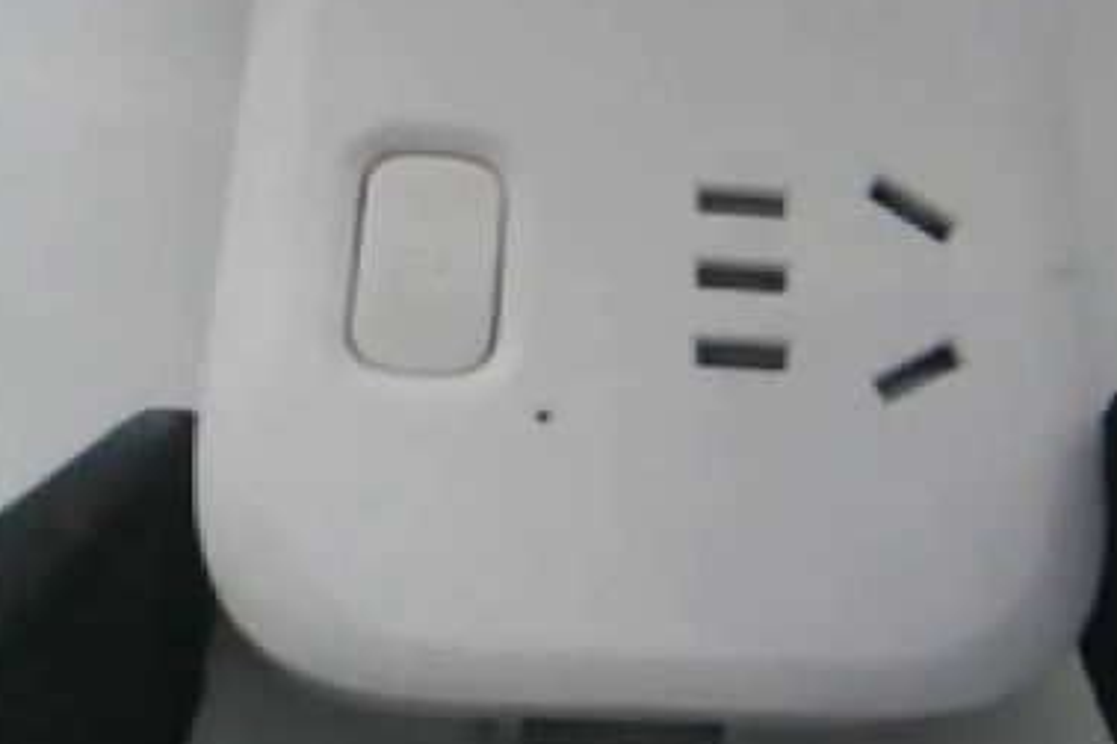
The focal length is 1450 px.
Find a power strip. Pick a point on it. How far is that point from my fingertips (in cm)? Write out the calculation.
Where the fingertips would meet: at (656, 566), depth: about 12.0 cm
Power strip: at (651, 379), depth: about 11.3 cm
Ahead = object depth - fingertip depth = 11.3 - 12.0 = -0.7 cm
Right of the fingertips: about 0.0 cm
Down from the fingertips: about -1.6 cm
Straight-line distance = sqrt(ahead^2 + right^2 + down^2) = sqrt((-0.7)^2 + 0.0^2 + (-1.6)^2) = 1.7 cm
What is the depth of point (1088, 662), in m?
0.120
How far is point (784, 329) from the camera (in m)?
0.116
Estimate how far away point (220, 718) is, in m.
0.127
